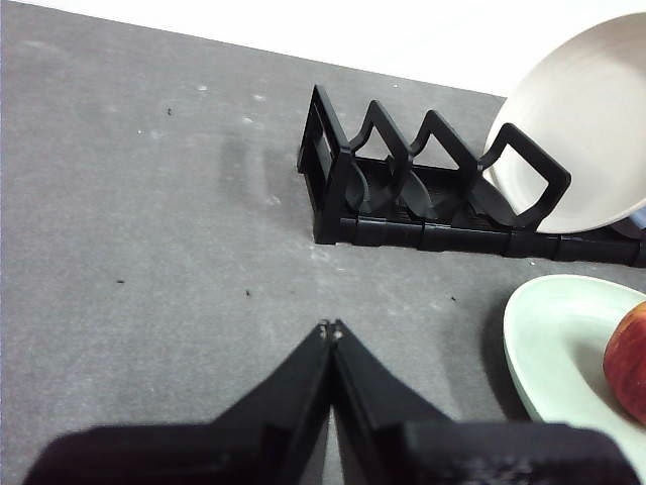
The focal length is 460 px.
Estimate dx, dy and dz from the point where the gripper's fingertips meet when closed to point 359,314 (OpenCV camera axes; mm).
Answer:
(19, 20, 167)

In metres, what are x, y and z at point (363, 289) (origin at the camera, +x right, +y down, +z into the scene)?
(0.023, 0.032, 0.320)

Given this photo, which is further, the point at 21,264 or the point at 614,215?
the point at 614,215

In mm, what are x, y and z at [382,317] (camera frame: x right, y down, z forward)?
(34, 49, 302)

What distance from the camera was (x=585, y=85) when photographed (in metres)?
0.429

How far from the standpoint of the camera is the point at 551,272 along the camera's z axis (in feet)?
1.295

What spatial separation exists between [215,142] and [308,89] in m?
0.223

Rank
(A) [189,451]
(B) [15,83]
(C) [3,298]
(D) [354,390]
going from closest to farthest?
1. (A) [189,451]
2. (D) [354,390]
3. (C) [3,298]
4. (B) [15,83]

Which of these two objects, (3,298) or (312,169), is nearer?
(3,298)

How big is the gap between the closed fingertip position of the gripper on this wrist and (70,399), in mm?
151

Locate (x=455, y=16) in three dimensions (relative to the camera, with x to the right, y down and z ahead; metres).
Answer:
(0.198, -0.358, 0.728)

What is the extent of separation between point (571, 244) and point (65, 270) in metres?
0.391

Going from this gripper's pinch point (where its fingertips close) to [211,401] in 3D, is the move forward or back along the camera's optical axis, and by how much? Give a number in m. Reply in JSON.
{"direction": "forward", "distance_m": 0.095}

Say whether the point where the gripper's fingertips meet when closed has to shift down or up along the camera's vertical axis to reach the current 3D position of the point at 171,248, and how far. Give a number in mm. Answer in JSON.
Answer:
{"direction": "up", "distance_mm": 24}

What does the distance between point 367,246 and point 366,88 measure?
39.1 cm

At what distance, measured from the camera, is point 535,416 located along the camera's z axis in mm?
239

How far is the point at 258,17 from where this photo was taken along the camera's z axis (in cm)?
69.0

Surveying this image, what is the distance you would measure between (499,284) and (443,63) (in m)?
0.535

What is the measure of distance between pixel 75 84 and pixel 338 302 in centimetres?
36.5

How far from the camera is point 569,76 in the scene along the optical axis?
439 mm

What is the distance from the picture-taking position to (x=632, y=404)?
26.7cm

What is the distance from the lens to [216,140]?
44.0 centimetres

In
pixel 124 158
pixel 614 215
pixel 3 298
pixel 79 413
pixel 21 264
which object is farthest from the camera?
pixel 124 158

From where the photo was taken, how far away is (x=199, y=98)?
1.667 feet

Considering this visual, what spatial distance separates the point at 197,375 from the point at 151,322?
4.4 cm

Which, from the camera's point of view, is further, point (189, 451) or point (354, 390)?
point (354, 390)

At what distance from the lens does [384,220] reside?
356 mm
